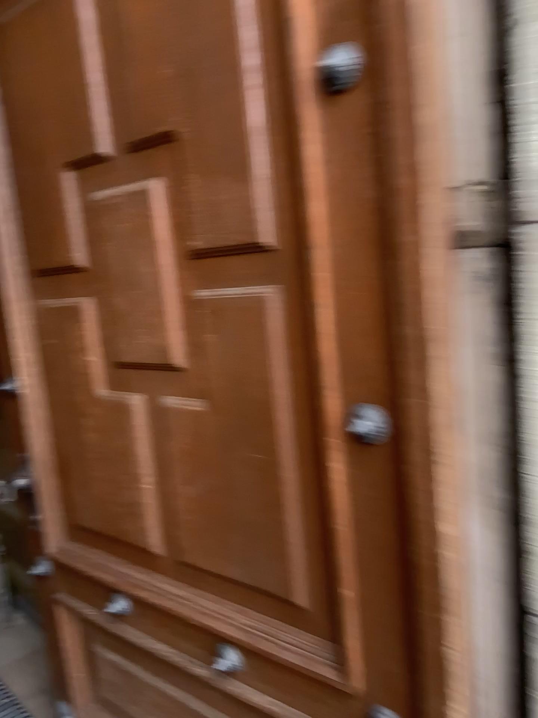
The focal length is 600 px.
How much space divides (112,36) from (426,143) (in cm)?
72

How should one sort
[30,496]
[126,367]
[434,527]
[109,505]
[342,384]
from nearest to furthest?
[434,527], [342,384], [126,367], [109,505], [30,496]

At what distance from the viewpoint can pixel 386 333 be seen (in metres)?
0.89

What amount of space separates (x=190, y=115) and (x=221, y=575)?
89cm

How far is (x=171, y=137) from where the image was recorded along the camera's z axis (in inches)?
43.6

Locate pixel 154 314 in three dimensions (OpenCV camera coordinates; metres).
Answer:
(-0.24, -0.09, 1.23)

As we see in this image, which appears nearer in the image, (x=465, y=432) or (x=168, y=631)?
(x=465, y=432)

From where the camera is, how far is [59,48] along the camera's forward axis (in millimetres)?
1266

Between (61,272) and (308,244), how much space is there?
73cm

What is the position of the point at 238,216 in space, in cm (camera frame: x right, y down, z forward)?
(-5, -24, 103)

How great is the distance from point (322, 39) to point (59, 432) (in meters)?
1.14

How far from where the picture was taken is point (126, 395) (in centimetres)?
134

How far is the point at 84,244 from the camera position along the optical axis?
4.40ft

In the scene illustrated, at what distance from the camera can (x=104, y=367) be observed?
4.52 ft

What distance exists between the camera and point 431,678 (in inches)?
35.7

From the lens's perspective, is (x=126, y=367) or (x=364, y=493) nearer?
(x=364, y=493)

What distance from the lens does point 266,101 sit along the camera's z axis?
0.96 metres

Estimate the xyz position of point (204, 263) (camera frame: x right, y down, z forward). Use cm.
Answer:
(-12, -17, 112)

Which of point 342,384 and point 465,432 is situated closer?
point 465,432

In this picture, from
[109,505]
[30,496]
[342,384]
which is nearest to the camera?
[342,384]

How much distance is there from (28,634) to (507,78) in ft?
9.12

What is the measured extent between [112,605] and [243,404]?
2.52 feet

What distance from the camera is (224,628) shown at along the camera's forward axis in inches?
48.1
